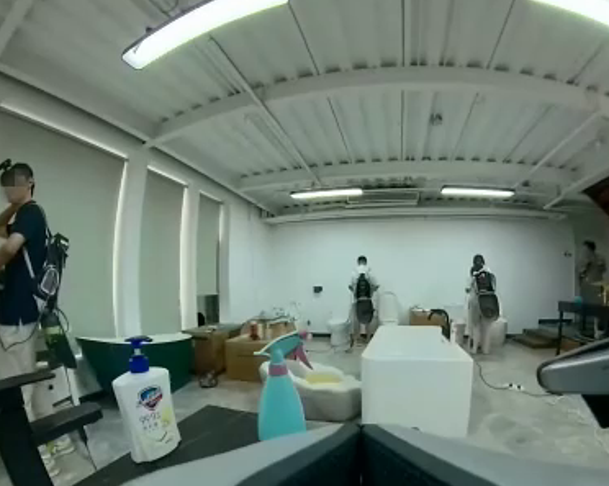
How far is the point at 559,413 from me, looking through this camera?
101 cm
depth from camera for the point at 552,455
63 cm
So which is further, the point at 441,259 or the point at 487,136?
the point at 441,259
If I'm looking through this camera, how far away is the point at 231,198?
466 cm
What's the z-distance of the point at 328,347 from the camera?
402 cm
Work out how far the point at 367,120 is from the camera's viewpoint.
284 cm
